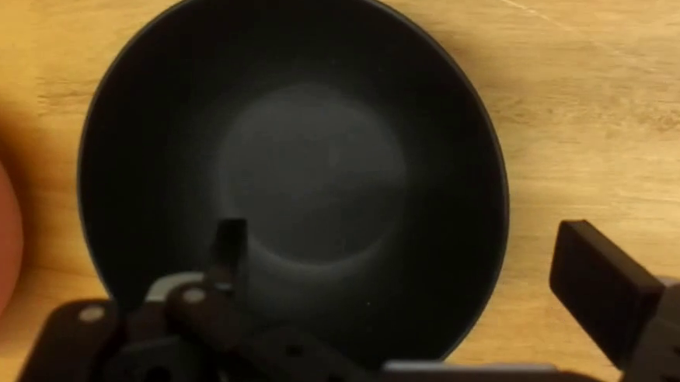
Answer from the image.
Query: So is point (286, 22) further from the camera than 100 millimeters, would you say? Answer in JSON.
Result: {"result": true}
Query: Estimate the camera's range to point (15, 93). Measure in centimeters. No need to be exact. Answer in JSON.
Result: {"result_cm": 30}
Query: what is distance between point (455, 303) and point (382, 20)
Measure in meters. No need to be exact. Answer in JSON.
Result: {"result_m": 0.12}
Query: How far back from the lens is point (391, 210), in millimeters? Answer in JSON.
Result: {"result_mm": 277}
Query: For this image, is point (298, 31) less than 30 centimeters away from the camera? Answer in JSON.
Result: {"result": true}
